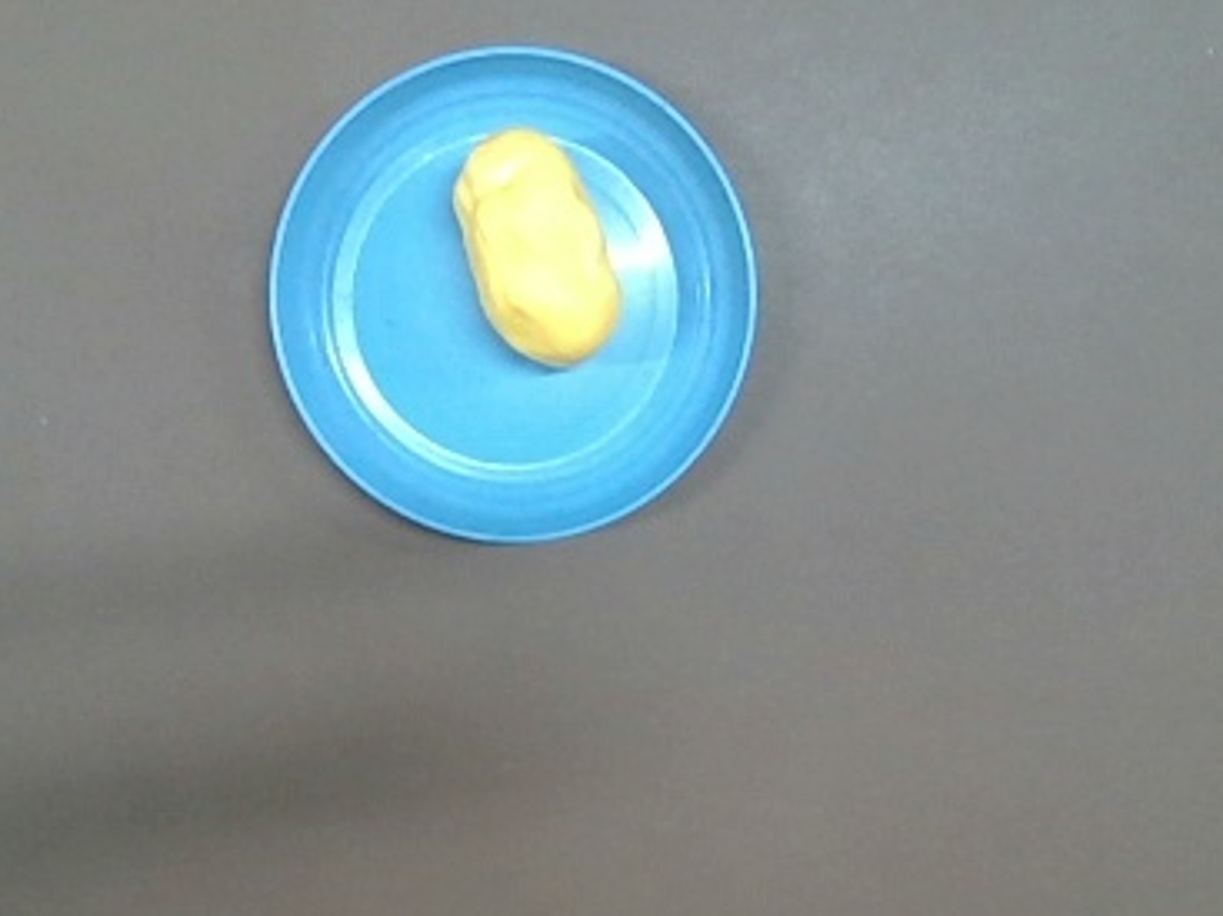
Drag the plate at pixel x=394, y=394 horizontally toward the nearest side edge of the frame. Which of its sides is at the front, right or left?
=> left
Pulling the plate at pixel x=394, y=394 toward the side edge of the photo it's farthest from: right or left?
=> right
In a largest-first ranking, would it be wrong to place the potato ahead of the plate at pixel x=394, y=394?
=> yes
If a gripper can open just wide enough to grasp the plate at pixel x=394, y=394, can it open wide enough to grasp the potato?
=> yes
